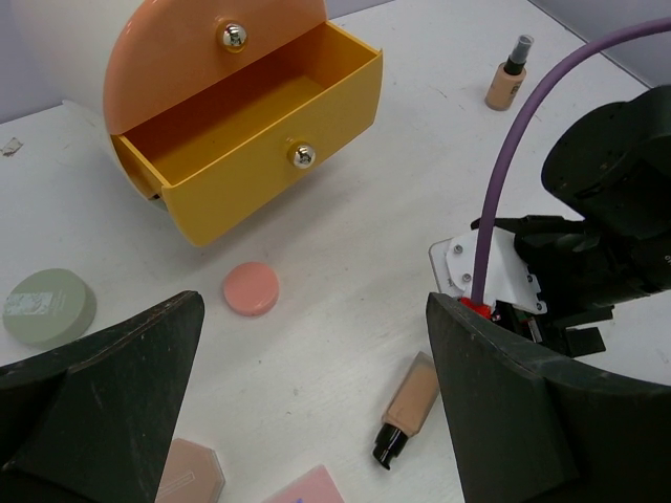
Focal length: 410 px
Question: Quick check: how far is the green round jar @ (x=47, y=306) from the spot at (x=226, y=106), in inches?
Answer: Roughly 10.3 in in a straight line.

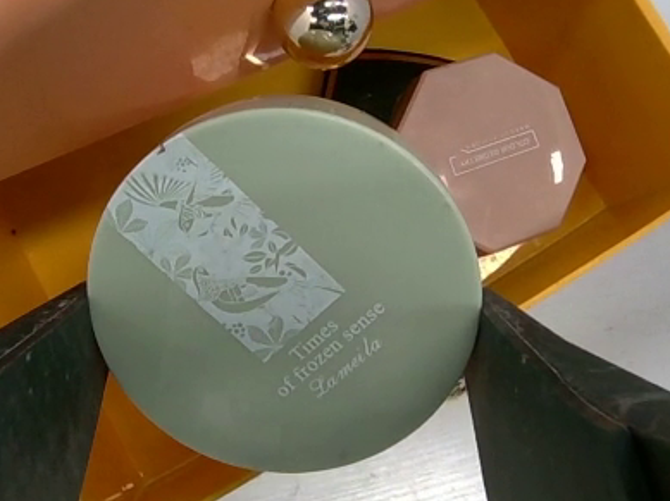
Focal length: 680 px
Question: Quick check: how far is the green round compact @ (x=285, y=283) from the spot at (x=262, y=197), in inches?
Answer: Roughly 0.7 in in a straight line.

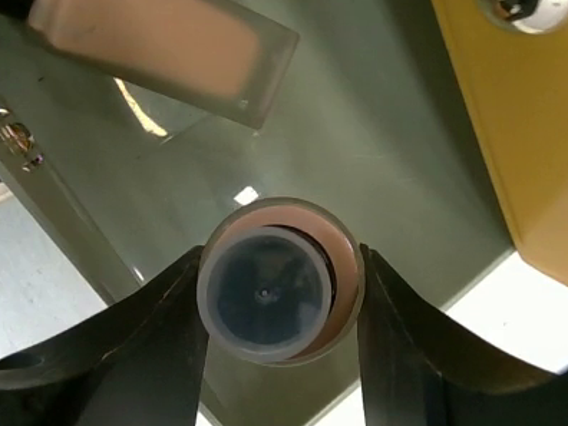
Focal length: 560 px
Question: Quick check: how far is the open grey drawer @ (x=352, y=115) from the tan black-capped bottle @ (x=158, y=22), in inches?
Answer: Roughly 3.3 in in a straight line.

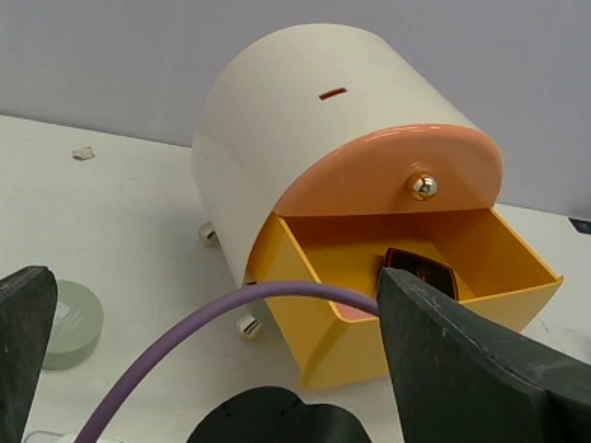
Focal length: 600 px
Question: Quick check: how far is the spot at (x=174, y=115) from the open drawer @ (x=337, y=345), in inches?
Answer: Roughly 17.0 in in a straight line.

